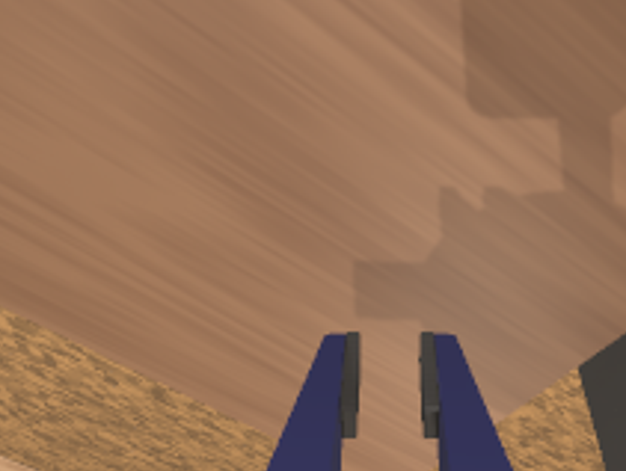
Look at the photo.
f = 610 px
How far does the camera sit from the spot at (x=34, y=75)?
21.2cm from the camera.
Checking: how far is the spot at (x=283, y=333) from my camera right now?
26.6cm.
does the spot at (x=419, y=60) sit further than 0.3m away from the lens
no
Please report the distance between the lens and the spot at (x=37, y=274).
Somewhere near 26.5cm.
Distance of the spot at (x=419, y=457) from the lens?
It's 30.4cm away.
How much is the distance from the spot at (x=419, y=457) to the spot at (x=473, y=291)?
Approximately 11.1cm.
